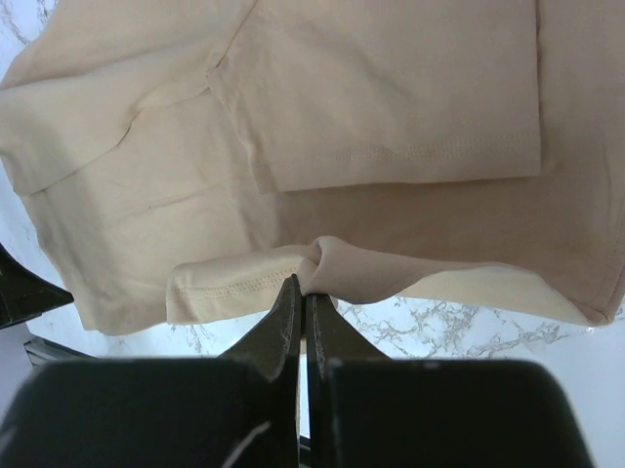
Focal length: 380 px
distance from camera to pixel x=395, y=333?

27.8 centimetres.

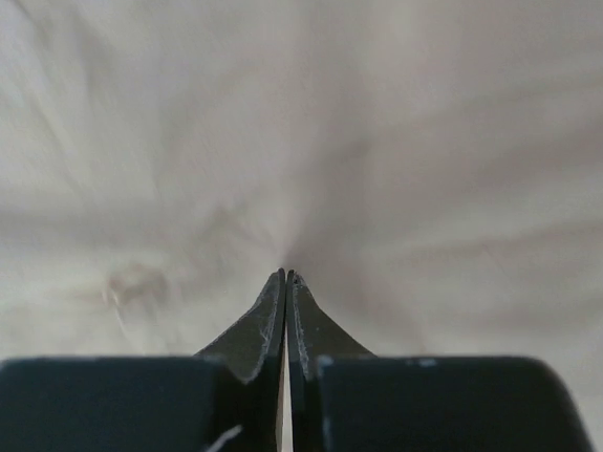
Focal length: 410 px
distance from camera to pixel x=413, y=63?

14.7 centimetres.

